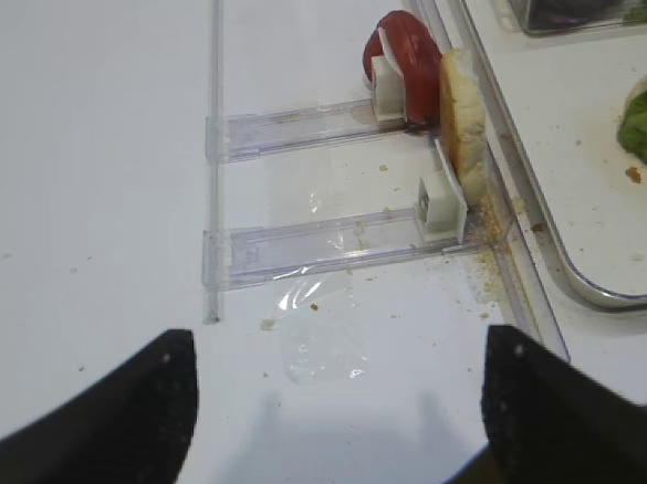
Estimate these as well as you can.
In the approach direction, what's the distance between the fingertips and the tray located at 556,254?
Close to 18.3 centimetres.
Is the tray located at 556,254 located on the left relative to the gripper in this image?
no
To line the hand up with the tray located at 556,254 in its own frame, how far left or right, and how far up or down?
It's 12.7 centimetres to the right and 5.2 centimetres down.
